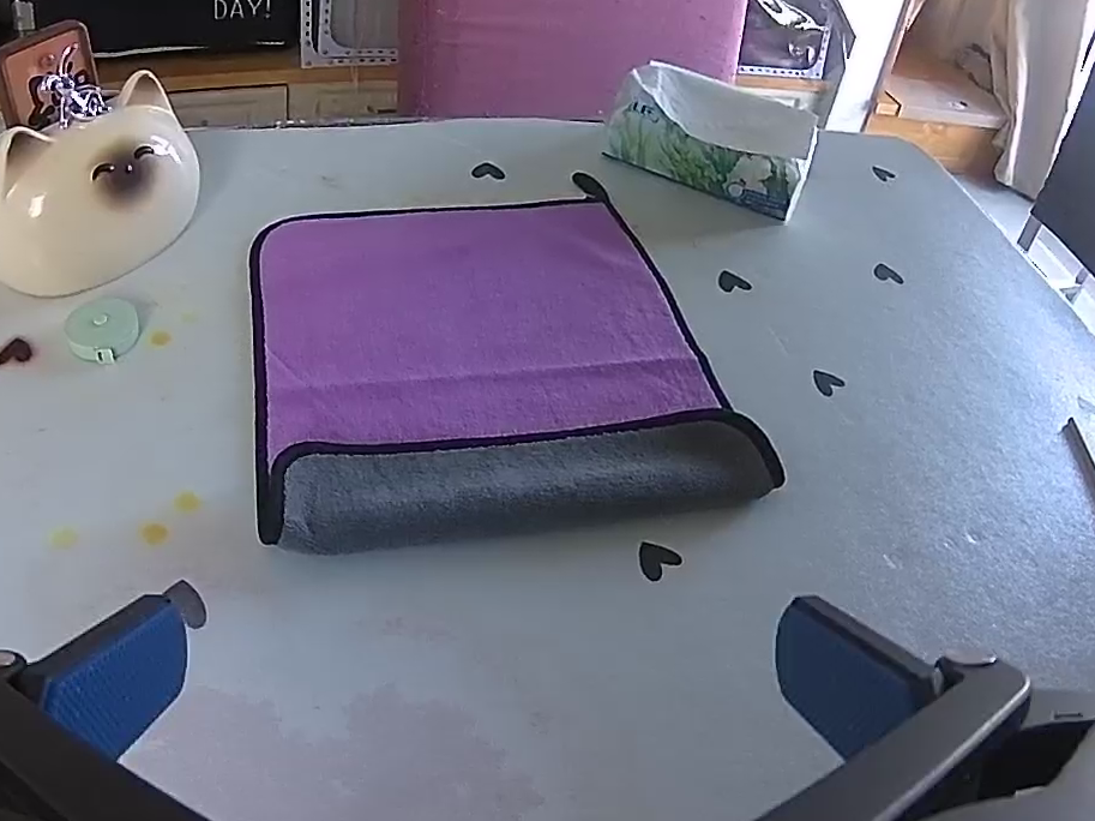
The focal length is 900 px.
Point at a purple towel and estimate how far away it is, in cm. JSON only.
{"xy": [527, 340], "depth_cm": 58.6}
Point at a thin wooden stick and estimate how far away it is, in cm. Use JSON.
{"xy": [1080, 443], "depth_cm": 58.3}
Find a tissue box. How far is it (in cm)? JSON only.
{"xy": [733, 145], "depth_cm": 70.1}
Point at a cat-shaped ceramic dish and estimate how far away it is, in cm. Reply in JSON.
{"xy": [79, 205], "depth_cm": 54.1}
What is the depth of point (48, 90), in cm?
53.4
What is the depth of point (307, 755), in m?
0.377
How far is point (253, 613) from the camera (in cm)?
42.5
